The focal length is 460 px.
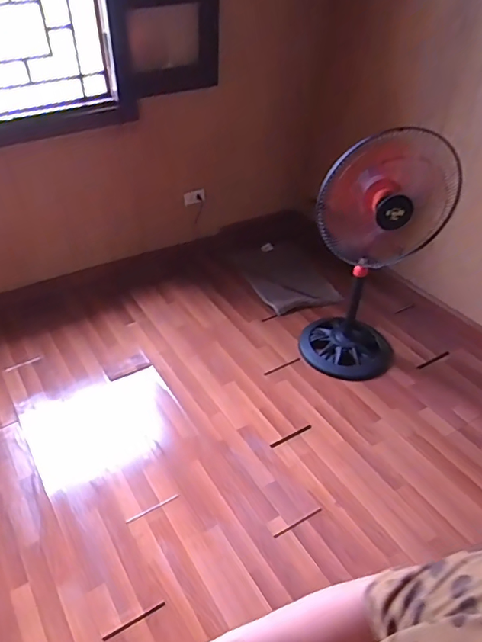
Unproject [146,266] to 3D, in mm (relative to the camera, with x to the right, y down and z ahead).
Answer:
(-531, -291, 2566)

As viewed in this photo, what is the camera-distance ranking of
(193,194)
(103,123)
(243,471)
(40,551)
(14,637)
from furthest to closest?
(193,194), (103,123), (243,471), (40,551), (14,637)

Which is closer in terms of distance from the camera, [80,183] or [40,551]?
[40,551]

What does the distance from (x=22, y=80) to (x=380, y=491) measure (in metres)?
2.036

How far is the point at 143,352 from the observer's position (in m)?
1.988

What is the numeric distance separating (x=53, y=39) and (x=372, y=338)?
5.744 ft

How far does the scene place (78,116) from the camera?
6.962 ft

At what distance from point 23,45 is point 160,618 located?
6.749 ft

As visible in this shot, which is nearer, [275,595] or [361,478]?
[275,595]

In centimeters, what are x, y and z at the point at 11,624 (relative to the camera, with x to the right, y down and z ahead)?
(-65.0, 85.8, 117.9)

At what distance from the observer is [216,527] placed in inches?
56.34

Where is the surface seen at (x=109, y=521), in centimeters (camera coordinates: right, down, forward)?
(-43.3, 66.2, 143.2)

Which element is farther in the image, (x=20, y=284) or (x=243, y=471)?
(x=20, y=284)

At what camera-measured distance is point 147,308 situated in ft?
7.539

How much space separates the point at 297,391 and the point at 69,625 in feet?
3.788

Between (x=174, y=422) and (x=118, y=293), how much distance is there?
2.950 feet

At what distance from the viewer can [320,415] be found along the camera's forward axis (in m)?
1.804

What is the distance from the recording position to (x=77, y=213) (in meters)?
2.440

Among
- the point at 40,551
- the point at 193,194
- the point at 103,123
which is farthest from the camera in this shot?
the point at 193,194

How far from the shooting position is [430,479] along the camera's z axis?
5.218 ft

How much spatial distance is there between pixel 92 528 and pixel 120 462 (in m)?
0.254

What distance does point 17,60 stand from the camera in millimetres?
1821

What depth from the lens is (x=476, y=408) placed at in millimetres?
1840
